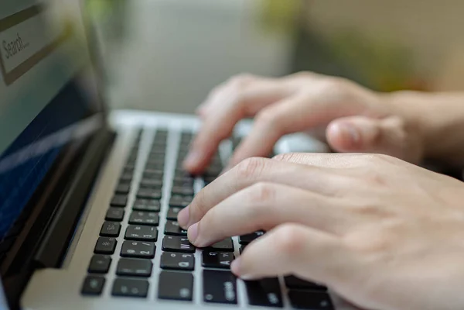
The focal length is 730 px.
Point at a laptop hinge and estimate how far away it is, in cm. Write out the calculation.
Pixel: (73, 203)
Edges: (43, 266), (107, 130)
Apparent size = √((107 - 43)² + (266 - 130)²) = 150 px
Physical size ≈ 8.5 cm
Depth = focal length · physical size / apparent size = 730 · 8.5 / 150 = 41.4 cm
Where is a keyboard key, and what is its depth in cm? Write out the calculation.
Pixel: (302, 284)
Edges: (284, 280), (326, 289)
Apparent size = √((326 - 284)² + (289 - 280)²) = 43 px
Physical size ≈ 2.1 cm
Depth = focal length · physical size / apparent size = 730 · 2.1 / 43 = 35.7 cm
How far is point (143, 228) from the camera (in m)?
0.401
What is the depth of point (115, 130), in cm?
55.2
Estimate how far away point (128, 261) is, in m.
0.369
